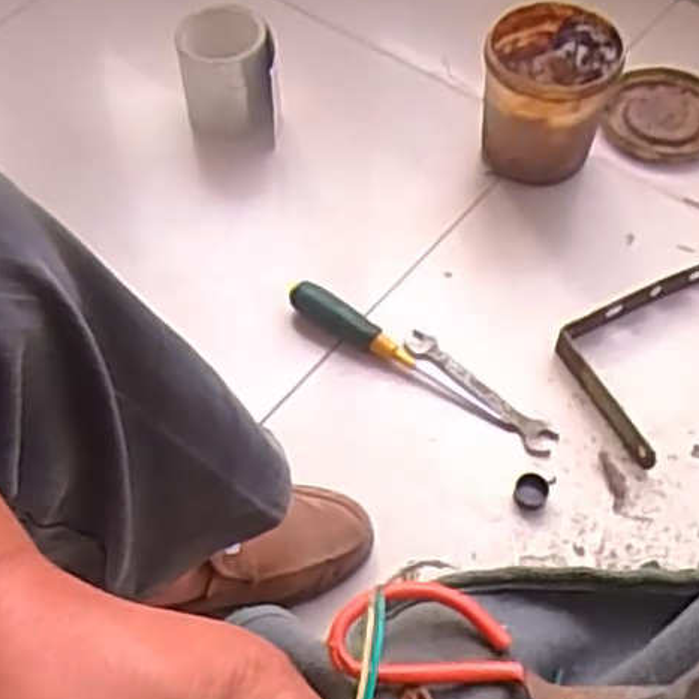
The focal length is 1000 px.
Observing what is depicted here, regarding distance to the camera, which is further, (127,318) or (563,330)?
(563,330)

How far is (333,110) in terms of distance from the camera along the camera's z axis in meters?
1.16

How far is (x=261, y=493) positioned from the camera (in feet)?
2.06

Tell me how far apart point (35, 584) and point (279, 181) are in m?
0.81

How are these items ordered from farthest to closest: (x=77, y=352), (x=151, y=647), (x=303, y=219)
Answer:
1. (x=303, y=219)
2. (x=77, y=352)
3. (x=151, y=647)

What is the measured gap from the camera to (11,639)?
23.0 centimetres

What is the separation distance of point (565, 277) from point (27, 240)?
0.64 metres

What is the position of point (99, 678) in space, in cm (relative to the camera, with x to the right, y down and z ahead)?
(-5.8, 7.6, 22.5)

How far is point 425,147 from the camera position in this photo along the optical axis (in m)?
1.02

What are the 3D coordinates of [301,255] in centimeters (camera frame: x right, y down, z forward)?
(-4.6, -8.9, 94.2)

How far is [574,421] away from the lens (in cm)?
84.8

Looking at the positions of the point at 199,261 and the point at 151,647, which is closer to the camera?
the point at 151,647

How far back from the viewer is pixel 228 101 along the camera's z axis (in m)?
1.05

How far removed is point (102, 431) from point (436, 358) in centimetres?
46.0

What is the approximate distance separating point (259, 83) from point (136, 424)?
57.4cm

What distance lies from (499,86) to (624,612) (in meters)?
0.57

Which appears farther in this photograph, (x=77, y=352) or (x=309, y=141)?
(x=309, y=141)

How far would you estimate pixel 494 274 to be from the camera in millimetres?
939

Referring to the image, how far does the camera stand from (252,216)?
0.98m

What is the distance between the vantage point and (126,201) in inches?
39.13

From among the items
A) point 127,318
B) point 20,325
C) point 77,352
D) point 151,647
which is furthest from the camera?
point 127,318

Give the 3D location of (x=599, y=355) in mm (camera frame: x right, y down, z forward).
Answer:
(219, 5, 894)

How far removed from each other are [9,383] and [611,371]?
0.62 m
